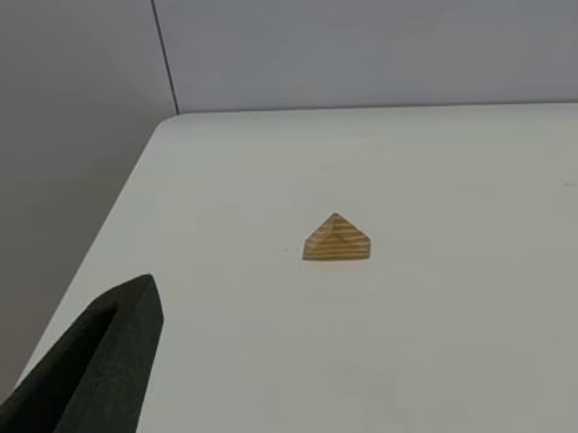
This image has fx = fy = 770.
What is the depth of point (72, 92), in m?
0.72
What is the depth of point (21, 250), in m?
0.85
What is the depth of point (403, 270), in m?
0.53
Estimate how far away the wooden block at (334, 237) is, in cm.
56.1
